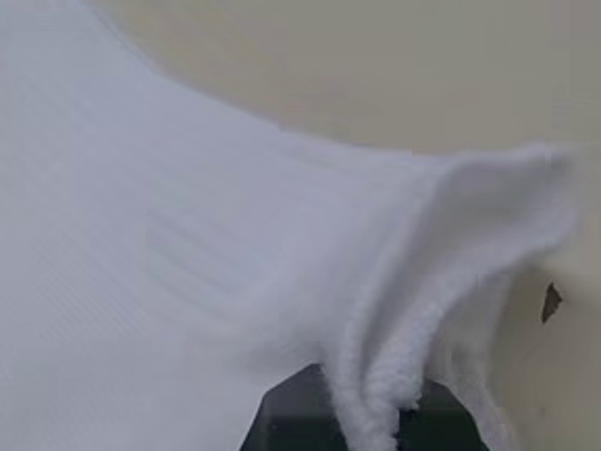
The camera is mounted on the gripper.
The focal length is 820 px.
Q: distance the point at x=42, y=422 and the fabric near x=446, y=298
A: 2.4 in.
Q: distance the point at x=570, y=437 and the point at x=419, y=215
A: 1.7 in.
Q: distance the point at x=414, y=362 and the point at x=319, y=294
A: 0.7 in.
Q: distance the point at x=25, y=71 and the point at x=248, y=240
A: 2.8 in.
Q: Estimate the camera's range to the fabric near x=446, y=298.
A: 3.7 in.
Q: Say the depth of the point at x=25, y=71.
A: 6.4 in.
